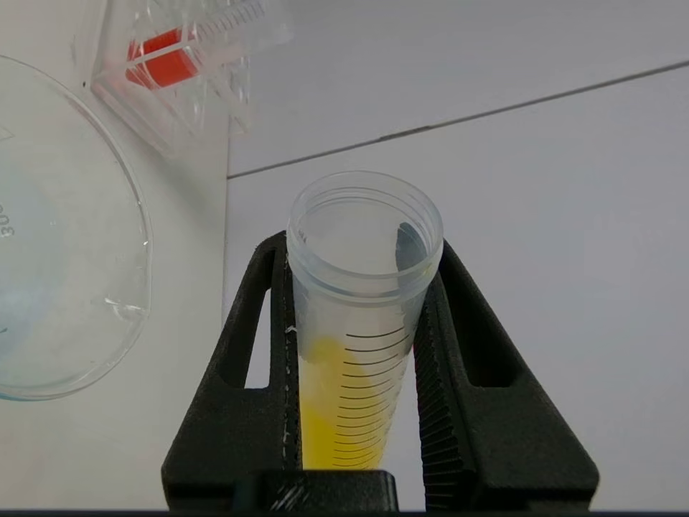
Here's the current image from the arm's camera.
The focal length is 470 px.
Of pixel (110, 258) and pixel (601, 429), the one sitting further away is pixel (601, 429).
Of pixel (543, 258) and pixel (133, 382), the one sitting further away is pixel (543, 258).
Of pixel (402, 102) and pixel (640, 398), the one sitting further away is pixel (402, 102).
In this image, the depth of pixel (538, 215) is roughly 0.35 m.
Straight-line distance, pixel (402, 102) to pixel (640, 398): 0.29 m.
